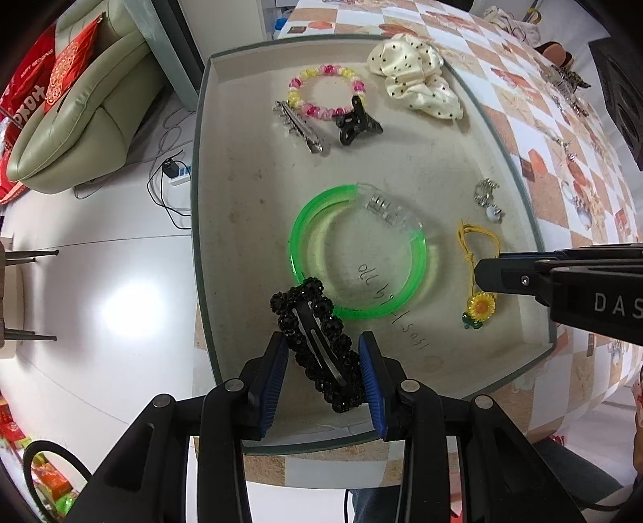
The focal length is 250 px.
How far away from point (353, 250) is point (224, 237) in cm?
8.0

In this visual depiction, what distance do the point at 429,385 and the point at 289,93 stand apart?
0.23m

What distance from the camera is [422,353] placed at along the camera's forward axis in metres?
0.14

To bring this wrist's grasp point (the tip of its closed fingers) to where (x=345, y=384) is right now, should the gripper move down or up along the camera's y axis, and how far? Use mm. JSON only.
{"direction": "down", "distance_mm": 23}

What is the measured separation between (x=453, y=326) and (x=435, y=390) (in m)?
0.04

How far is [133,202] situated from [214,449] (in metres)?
1.06

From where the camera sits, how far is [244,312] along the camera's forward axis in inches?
5.49

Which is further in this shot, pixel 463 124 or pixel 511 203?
pixel 463 124

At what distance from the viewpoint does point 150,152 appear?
2.525 ft

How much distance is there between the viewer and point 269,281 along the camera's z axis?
0.468 feet

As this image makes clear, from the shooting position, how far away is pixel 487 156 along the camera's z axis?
0.15 m

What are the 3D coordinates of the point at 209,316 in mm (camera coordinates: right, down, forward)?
(-56, 20, 110)

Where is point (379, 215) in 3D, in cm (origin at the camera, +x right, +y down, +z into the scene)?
(3.3, -3.5, 14.1)

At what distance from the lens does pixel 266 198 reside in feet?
0.49

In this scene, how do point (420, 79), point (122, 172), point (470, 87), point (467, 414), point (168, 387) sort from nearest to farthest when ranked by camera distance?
1. point (467, 414)
2. point (420, 79)
3. point (470, 87)
4. point (168, 387)
5. point (122, 172)

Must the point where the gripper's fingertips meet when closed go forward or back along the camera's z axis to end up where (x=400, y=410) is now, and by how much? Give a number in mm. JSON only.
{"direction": "back", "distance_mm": 61}

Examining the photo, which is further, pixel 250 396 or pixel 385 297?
pixel 385 297

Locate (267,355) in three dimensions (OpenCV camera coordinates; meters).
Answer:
(-0.023, 0.033, 0.096)

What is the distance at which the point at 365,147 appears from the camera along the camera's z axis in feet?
0.52

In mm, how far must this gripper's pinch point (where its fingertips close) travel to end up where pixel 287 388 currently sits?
38

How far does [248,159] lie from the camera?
15.4cm

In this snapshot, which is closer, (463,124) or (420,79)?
(420,79)

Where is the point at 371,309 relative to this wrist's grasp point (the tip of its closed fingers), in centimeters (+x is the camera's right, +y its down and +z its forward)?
(2.7, -1.5, 1.1)

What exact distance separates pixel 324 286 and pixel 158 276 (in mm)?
804

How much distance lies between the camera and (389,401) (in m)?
0.07

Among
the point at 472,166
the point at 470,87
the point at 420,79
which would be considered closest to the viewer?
the point at 420,79
